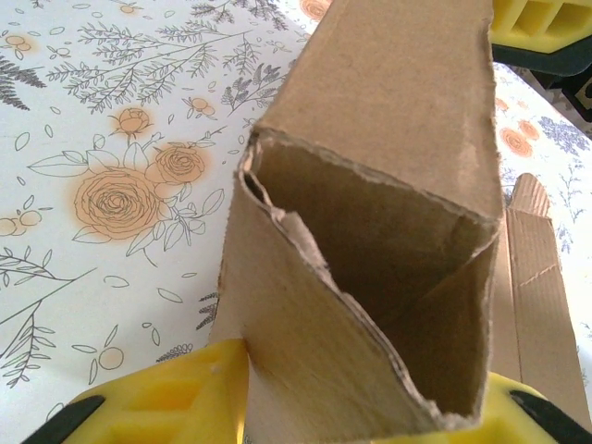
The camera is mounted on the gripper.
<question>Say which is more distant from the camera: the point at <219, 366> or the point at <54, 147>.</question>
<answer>point at <54, 147></answer>
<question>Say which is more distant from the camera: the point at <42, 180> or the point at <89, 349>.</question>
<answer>point at <42, 180></answer>
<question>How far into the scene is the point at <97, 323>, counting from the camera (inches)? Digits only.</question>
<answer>6.1</answer>
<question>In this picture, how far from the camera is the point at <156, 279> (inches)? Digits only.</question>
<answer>6.8</answer>
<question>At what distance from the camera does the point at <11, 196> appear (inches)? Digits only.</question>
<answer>6.6</answer>
